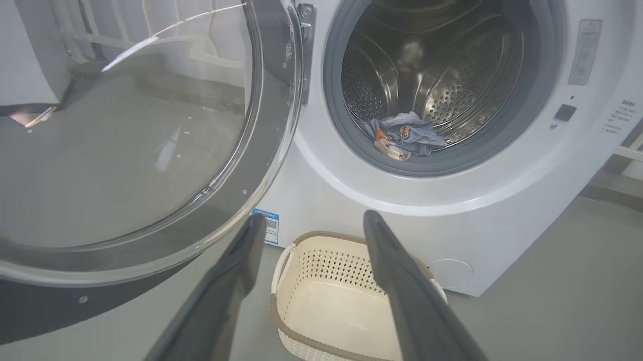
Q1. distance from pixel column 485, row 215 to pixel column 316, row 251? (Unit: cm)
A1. 31.6 cm

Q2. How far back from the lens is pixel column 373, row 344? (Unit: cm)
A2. 45.4 cm

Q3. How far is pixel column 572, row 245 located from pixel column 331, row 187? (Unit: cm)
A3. 83.4 cm

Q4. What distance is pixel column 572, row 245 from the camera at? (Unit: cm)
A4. 72.5 cm

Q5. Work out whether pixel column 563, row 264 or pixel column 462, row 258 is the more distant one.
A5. pixel column 563, row 264

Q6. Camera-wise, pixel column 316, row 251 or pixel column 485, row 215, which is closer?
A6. pixel column 485, row 215

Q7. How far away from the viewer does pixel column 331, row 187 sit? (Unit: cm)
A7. 44.7 cm

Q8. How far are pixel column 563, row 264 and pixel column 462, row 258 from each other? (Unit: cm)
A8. 45.1 cm

